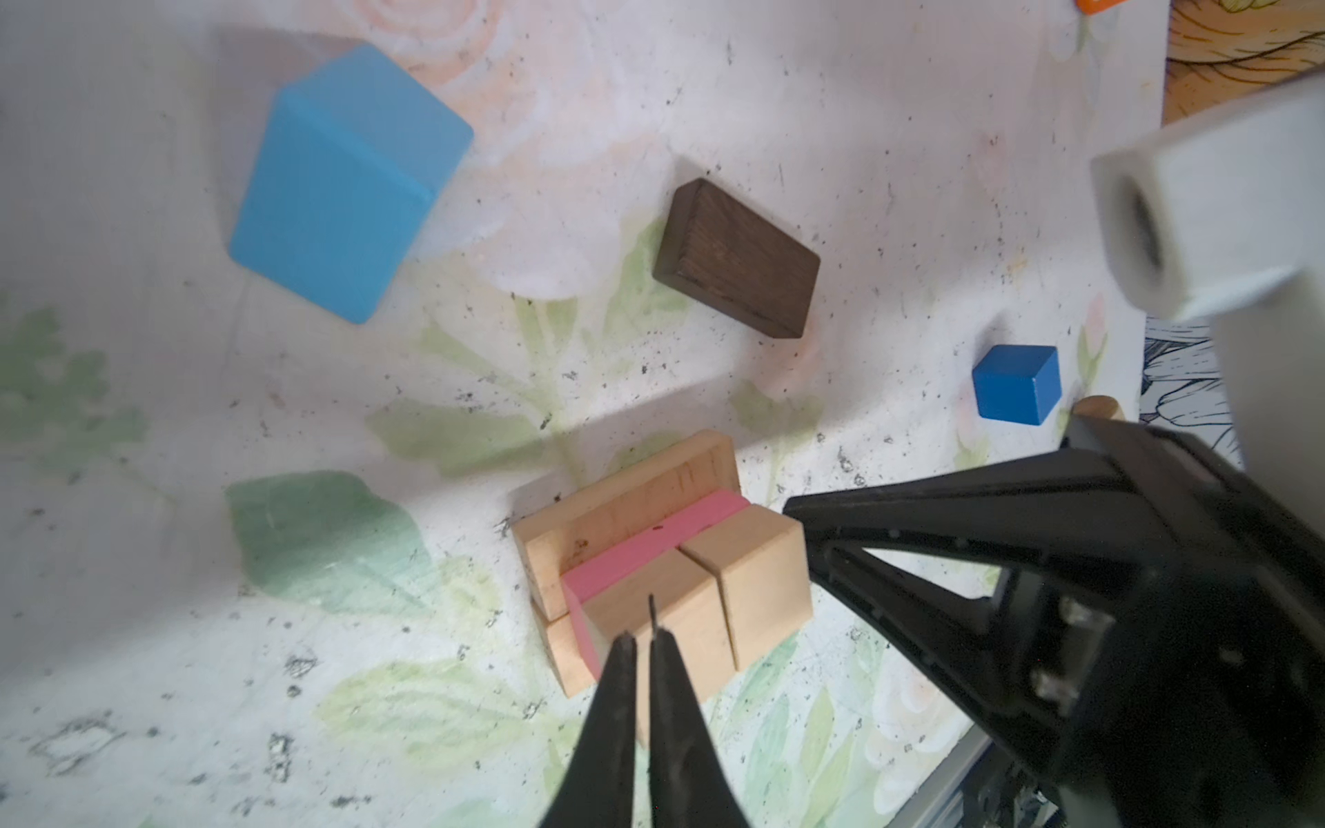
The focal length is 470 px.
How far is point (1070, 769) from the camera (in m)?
0.11
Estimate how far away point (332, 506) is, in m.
0.11
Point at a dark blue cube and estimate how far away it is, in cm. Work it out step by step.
Location: (1016, 384)
Edges: (1016, 344), (1016, 423)
Size in the image = 423 - 344 = 79 px
Real size ~ 4.1 cm
Depth = focal length * real size / size in the image = 470 * 4.1 / 79 = 24.4 cm
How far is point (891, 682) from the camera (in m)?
0.26
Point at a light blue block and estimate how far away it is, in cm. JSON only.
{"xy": [343, 188], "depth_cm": 9.0}
